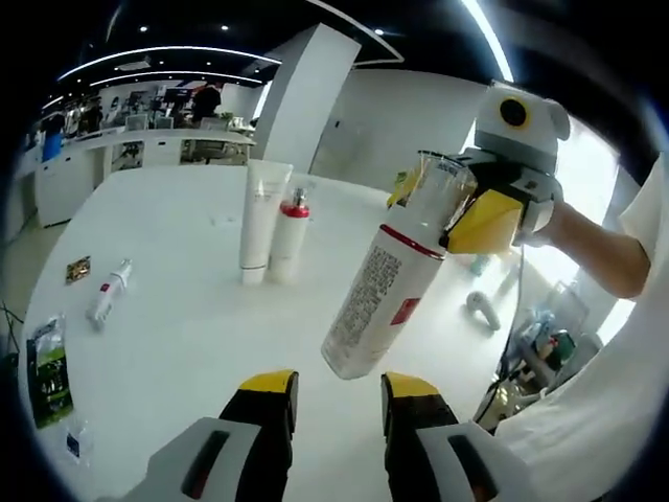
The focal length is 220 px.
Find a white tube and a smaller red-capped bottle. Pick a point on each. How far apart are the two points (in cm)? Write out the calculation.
White tube: pixel (268, 177), depth ≈ 24.1 cm
Smaller red-capped bottle: pixel (294, 209), depth ≈ 29.0 cm
Gap in the image plane ≈ 3.9 cm
Depth gap = 29.0 − 24.1 = 4.9 cm
Straight-line distance = √(gap in the image plane² + depth gap²) = √(3.9² + 4.9²) = 6.3 cm
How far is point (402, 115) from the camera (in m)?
2.189
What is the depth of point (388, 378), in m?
0.100
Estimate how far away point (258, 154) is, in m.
2.267
